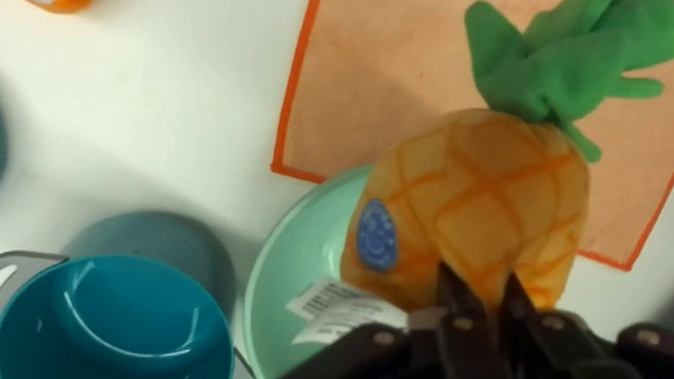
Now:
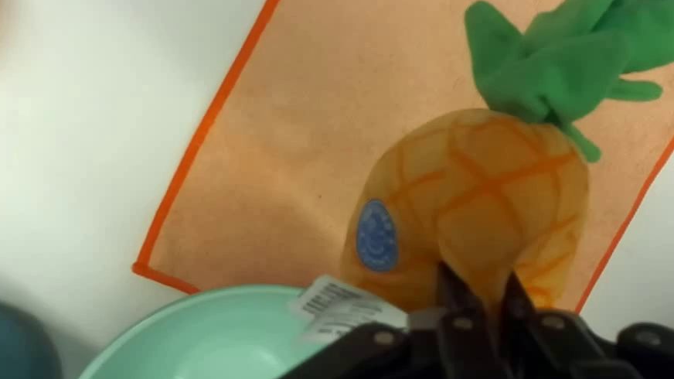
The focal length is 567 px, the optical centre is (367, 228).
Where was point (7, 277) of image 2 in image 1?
[174, 191]
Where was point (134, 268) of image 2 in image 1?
[272, 167]
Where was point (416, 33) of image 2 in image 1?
out of view
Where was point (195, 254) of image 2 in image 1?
[319, 147]
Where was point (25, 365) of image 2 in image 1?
[207, 258]
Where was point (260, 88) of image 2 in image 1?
out of view
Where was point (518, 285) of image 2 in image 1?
on the gripper
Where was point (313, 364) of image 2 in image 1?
on the gripper
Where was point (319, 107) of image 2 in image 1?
out of view
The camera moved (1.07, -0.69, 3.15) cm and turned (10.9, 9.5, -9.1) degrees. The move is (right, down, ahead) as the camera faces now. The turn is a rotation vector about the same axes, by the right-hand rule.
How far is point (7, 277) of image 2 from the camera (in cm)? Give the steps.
Same point in image 1: (174, 191)
Lens distortion: small
With the camera's turn undone = (174, 191) rotated by (-10.9, -9.5, 9.1) degrees = (62, 260)
Shift in x = 62 - 7 = 55 px
Pixels from centre = 62 - 367 = -305 px
Depth = (focal length * move right - pixels from centre * move ahead) / shift = (567 * 1.07 - (-305) * 3.15) / 55 = (606.69 - (-960.75)) / 55 = 1567.44 / 55 = 28.5 cm
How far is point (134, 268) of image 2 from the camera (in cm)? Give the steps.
Same point in image 1: (272, 167)
Lens distortion: small
With the camera's turn undone = (272, 167) rotated by (-10.9, -9.5, 9.1) degrees = (175, 252)
Shift in x = 175 - 134 = 41 px
Pixels from centre = 175 - 367 = -192 px
Depth = (focal length * move right - pixels from centre * move ahead) / shift = (567 * 1.07 - (-192) * 3.15) / 41 = (606.69 - (-604.8)) / 41 = 1211.49 / 41 = 29.5 cm
